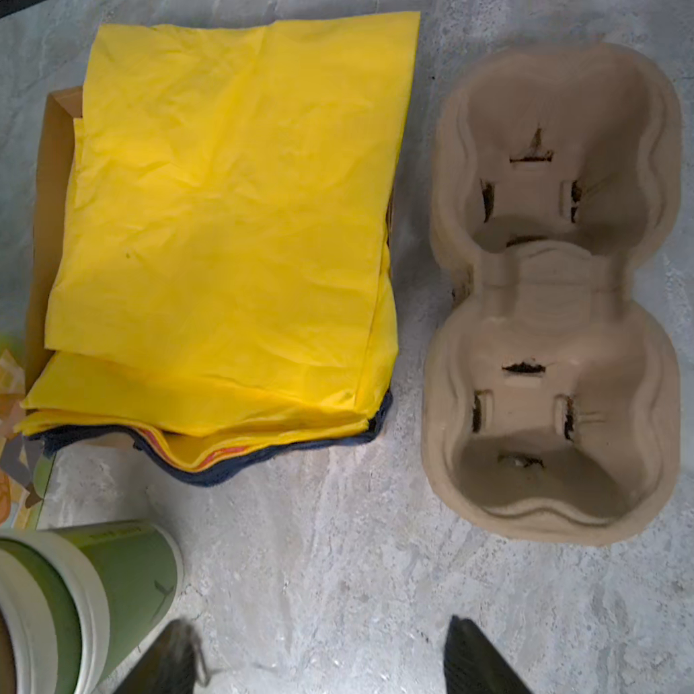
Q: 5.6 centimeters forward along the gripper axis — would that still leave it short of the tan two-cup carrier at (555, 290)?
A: yep
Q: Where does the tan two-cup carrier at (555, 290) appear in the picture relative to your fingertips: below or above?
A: In the picture, the tan two-cup carrier at (555, 290) is above the fingertips.
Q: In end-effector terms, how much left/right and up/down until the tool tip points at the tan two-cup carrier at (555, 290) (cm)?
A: In the wrist camera view, aligning the jaws with the tan two-cup carrier at (555, 290) takes a move of 10.8 centimeters to the right and 3.3 centimeters up.
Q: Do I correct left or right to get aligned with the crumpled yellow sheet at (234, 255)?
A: Measured against the claw, the crumpled yellow sheet at (234, 255) lies left.
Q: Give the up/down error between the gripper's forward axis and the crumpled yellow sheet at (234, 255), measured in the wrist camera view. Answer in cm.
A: In the wrist camera image, the vertical offset of the crumpled yellow sheet at (234, 255) from the gripper's pointing line is 3.5 centimeters up.
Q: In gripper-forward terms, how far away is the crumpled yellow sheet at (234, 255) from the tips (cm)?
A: The approach-axis offset between the TCP and the crumpled yellow sheet at (234, 255) is 20.6 centimeters.
